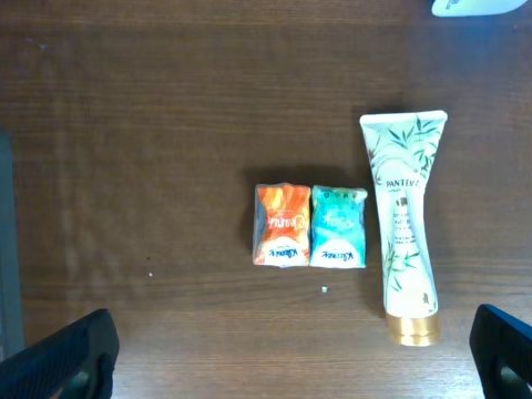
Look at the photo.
In the frame, the tube relative to the orange packet is on the right.
the on-screen vertical direction for getting the orange packet to the tube is up
